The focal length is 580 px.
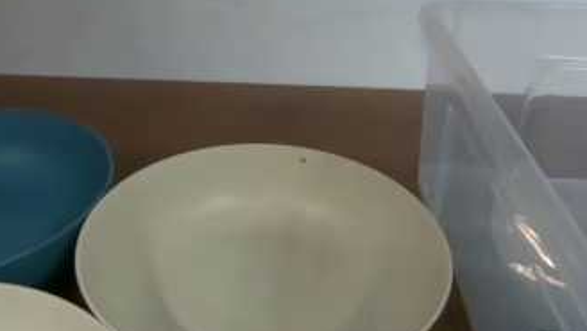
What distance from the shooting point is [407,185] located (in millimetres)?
463

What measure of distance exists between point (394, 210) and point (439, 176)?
0.120ft

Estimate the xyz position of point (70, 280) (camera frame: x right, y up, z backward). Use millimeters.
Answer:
(-137, -70, -347)

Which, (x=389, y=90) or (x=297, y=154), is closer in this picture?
(x=297, y=154)

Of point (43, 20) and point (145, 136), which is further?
point (43, 20)

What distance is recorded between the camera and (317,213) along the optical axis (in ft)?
1.31

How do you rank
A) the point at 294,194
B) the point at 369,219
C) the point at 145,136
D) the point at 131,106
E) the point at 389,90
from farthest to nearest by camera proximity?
the point at 389,90
the point at 131,106
the point at 145,136
the point at 294,194
the point at 369,219

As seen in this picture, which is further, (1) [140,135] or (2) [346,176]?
(1) [140,135]

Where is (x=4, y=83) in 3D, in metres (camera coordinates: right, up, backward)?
(-0.311, 0.089, -0.602)

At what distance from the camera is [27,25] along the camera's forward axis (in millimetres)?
592

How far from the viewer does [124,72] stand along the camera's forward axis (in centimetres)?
61.9

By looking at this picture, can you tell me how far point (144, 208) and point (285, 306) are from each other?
0.346ft

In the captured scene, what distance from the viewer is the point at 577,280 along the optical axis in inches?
6.48

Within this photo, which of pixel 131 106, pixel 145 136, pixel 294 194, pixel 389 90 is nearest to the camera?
pixel 294 194

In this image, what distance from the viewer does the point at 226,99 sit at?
0.59 metres

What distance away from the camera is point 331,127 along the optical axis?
54.2 cm

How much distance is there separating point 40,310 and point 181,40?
15.53 inches

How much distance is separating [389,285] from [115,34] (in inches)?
16.26

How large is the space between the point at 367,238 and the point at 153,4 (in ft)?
1.16

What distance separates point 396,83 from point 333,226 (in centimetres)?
27.9

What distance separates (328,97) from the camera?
23.72 inches

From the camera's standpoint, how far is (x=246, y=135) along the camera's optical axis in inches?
20.65

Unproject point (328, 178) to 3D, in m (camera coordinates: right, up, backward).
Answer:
(0.023, -0.008, -0.396)
